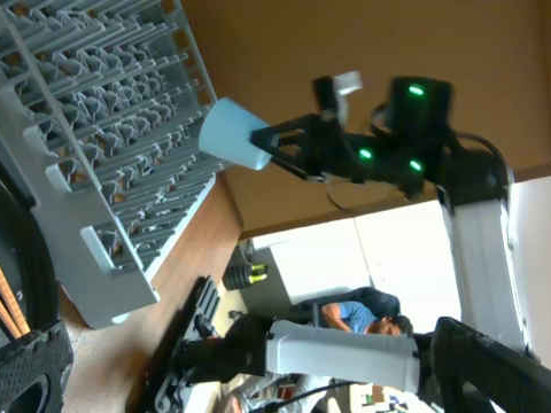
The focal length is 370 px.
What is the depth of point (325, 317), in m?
2.44
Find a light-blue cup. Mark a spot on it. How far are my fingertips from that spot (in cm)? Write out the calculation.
Where the fingertips would meet: at (249, 338), depth ≈ 9.5 cm
Light-blue cup: at (231, 124), depth ≈ 46.5 cm
Ahead = object depth - fingertip depth = 46.5 - 9.5 = 37.0 cm
Right of the fingertips ≈ -2.7 cm
Down from the fingertips ≈ -13.7 cm
Distance = sqrt(ahead^2 + right^2 + down^2) = sqrt(37.0^2 + (-2.7)^2 + (-13.7)^2) = 39.5 cm
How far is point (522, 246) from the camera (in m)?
2.27
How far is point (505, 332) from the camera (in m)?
0.43
